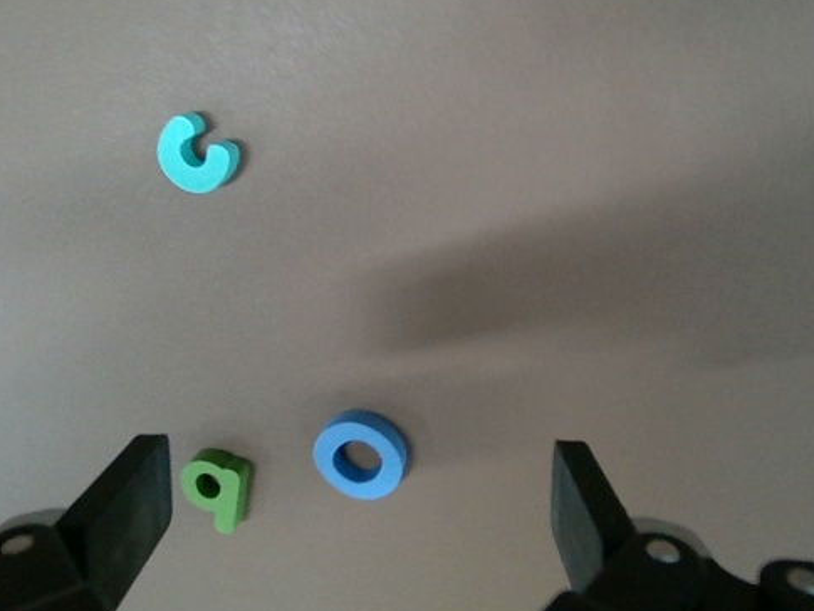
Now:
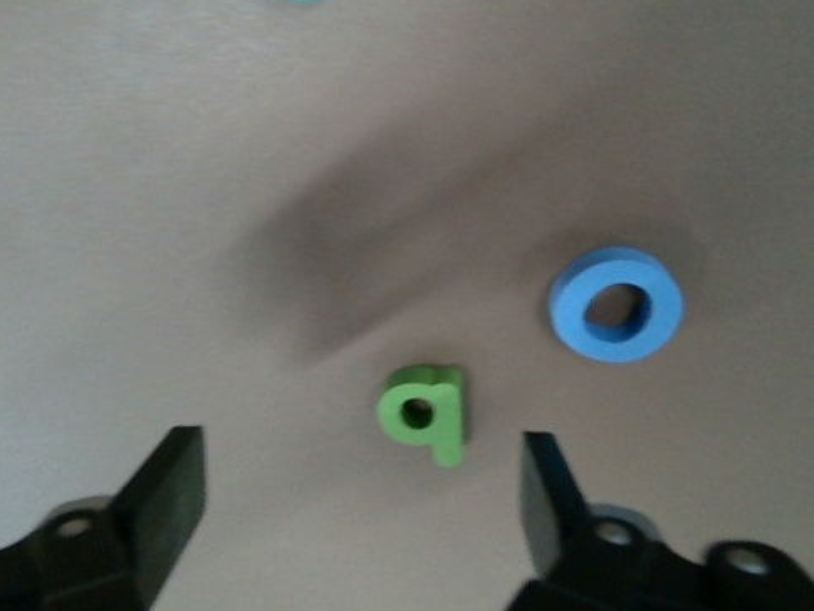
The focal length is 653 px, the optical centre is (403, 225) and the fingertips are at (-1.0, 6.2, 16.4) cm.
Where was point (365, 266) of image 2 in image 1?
[196, 371]
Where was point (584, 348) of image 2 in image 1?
[331, 478]
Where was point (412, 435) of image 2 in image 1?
[201, 501]
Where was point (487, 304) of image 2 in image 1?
[276, 423]
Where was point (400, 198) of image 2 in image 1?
[229, 334]
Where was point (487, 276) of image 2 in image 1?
[280, 404]
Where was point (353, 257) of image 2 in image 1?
[188, 363]
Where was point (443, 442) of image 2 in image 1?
[223, 513]
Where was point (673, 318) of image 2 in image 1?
[395, 478]
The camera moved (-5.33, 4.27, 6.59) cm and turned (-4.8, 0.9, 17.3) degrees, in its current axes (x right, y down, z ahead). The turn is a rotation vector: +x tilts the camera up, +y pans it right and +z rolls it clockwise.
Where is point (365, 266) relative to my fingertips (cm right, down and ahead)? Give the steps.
In image 1: (196, 371)
Lens distortion: small
Without the rotation = (196, 371) rotated by (4.8, -0.9, -17.3) degrees = (233, 371)
Disparity in x = 233 - 365 = -132 px
Pixels from centre = 233 - 403 = -170 px
Depth = (focal length * move right - pixels from centre * move ahead) / disparity = (653 * (-5.33) - (-170) * 6.59) / (-132) = (-3480.49 - (-1120.3)) / (-132) = -2360.19 / (-132) = 17.9 cm
Right of the camera = (x - centre x) * depth / focal length = (365 - 403) * 17.9 / 653 = -1.0 cm
Down from the camera = (y - centre y) * depth / focal length = (266 - 225) * 17.9 / 653 = 1.1 cm
From the fingertips = (right, down, depth) - fingertips = (-1.0, 1.1, 17.9) - (-1.0, 6.2, 16.4) = (0.0, -5.1, 1.5) cm
Between the fingers? no
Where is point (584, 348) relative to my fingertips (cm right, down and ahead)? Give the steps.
In image 1: (331, 478)
Lens distortion: small
Without the rotation = (331, 478) rotated by (4.8, -0.9, -17.3) degrees = (391, 429)
Disparity in x = 391 - 584 = -193 px
Pixels from centre = 391 - 403 = -12 px
Depth = (focal length * move right - pixels from centre * move ahead) / disparity = (653 * (-5.33) - (-12) * 6.59) / (-193) = (-3480.49 - (-79.08)) / (-193) = -3401.41 / (-193) = 17.6 cm
Right of the camera = (x - centre x) * depth / focal length = (584 - 403) * 17.6 / 653 = 4.9 cm
Down from the camera = (y - centre y) * depth / focal length = (348 - 225) * 17.6 / 653 = 3.3 cm
From the fingertips = (right, down, depth) - fingertips = (4.9, 3.3, 17.6) - (-1.0, 6.2, 16.4) = (5.9, -2.9, 1.2) cm
Between the fingers? no
